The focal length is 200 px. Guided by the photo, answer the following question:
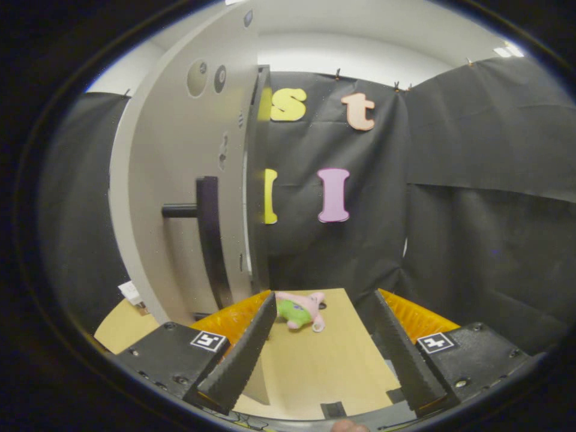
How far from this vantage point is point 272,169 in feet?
2.91

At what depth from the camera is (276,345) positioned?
51.7 cm

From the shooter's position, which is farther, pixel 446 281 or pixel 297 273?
pixel 297 273

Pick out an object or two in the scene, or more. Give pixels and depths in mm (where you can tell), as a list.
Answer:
- small shoe (302, 309): 568 mm
- wooden table (323, 366): 392 mm
- square black-and-white marker (208, 341): 70 mm
- shoe cabinet door (185, 180)
- black bar handle (206, 234)

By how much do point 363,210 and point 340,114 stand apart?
0.55 metres

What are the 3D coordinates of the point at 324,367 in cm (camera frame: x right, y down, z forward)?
(7.7, 48.8, 38.6)

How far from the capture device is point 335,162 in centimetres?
84.4

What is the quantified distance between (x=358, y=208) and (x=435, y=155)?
456mm

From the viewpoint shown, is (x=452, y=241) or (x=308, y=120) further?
(x=308, y=120)

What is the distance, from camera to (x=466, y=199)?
0.50 metres

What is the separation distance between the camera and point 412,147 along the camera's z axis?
74.9cm

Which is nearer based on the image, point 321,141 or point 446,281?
point 446,281

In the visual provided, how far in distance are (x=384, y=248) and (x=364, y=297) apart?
0.33 m

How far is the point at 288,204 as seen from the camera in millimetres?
901

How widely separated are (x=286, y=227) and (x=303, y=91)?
0.79 metres

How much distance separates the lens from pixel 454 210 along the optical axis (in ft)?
1.84

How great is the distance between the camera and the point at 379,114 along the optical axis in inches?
30.35

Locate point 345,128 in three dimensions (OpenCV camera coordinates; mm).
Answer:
(252, -475, 811)
